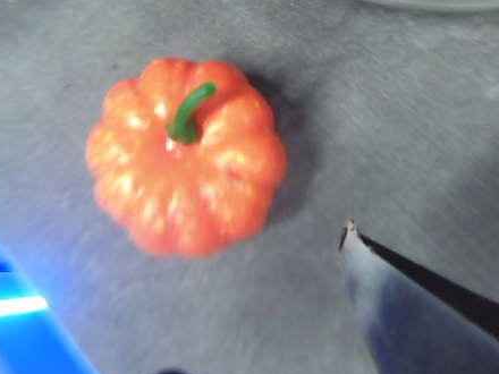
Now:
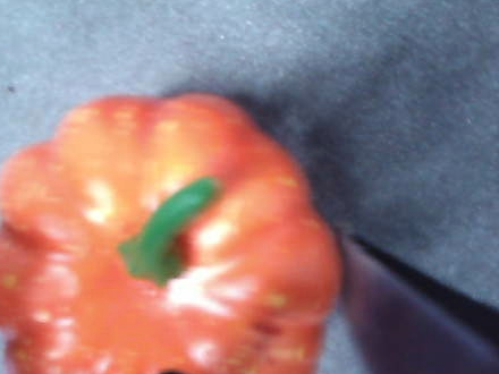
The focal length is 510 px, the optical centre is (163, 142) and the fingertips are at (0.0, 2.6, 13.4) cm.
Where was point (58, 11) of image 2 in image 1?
[148, 21]
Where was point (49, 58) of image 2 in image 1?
[140, 49]
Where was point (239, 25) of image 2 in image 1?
[258, 33]
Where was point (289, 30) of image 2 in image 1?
[289, 37]
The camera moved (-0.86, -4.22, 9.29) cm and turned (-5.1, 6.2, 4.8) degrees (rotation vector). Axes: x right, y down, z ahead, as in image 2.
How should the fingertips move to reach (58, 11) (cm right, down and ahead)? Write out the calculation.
Match in image 1: (148, 21)
Lens distortion: small
Corrected for the turn = (148, 21) rotated by (5.1, -6.2, -4.8) degrees = (79, -26)
Disparity in y = -26 - 11 = -37 px
Pixels from centre = -26 - 142 = -168 px
Depth = (focal length * move down - pixels from centre * move ahead) / disparity = (510 * (-4.22) - (-168) * 9.29) / (-37) = (-2152.2 - (-1560.72)) / (-37) = -591.48 / (-37) = 16.0 cm
Right of the camera = (x - centre x) * depth / focal length = (58 - 163) * 16.0 / 510 = -3.3 cm
Down from the camera = (y - centre y) * depth / focal length = (11 - 142) * 16.0 / 510 = -4.1 cm
Offset = (right, down, depth) - fingertips = (-3.3, -4.1, 16.0) - (0.0, 2.6, 13.4) = (-3.3, -6.7, 2.6) cm
Would closing now pinch that exact spot? no
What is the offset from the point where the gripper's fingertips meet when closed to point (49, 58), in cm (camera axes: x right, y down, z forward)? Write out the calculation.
Match in image 1: (140, 49)
Lens distortion: small
Corrected for the turn = (140, 49) rotated by (5.1, -6.2, -4.8) degrees = (73, 5)
Disparity in y = 5 - 58 = -53 px
Pixels from centre = 5 - 142 = -137 px
Depth = (focal length * move down - pixels from centre * move ahead) / disparity = (510 * (-4.22) - (-137) * 9.29) / (-53) = (-2152.2 - (-1272.73)) / (-53) = -879.47 / (-53) = 16.6 cm
Right of the camera = (x - centre x) * depth / focal length = (49 - 163) * 16.6 / 510 = -3.7 cm
Down from the camera = (y - centre y) * depth / focal length = (58 - 142) * 16.6 / 510 = -2.7 cm
Offset = (right, down, depth) - fingertips = (-3.7, -2.7, 16.6) - (0.0, 2.6, 13.4) = (-3.7, -5.3, 3.2) cm
Would closing now pinch that exact spot? no
